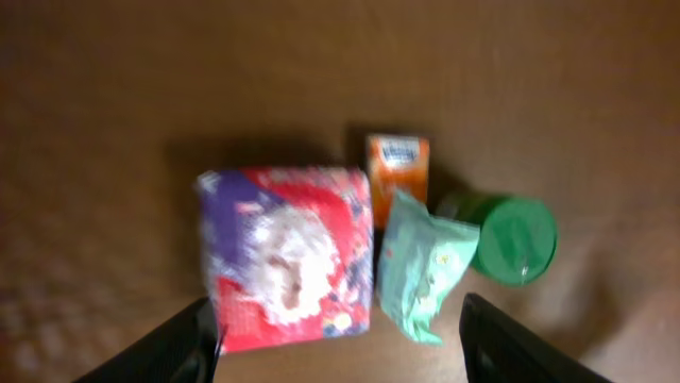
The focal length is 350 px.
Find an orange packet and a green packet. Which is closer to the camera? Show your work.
Orange packet: at (397, 164), depth ~ 28.8 cm
Green packet: at (428, 243), depth ~ 24.9 cm
Comparison: 24.9 < 28.8
Closer: green packet
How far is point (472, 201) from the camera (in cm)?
27.0
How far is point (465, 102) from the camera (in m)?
0.32
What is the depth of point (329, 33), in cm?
29.5
